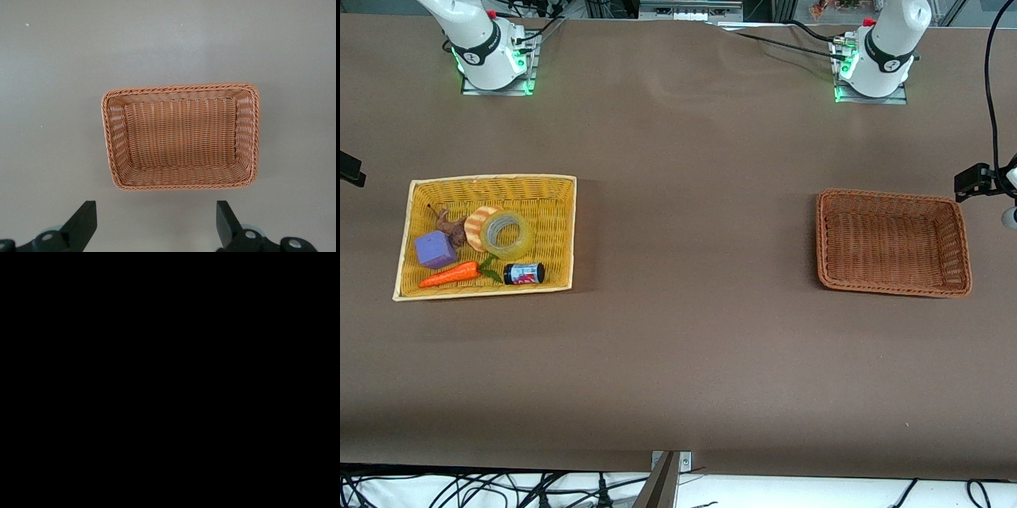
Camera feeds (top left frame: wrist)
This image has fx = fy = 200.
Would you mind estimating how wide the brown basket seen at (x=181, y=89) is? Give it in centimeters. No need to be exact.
24 cm, roughly.
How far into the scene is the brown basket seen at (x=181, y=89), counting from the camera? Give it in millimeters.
Close to 429 mm.
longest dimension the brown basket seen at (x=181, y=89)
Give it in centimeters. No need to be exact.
Maybe 34 cm.
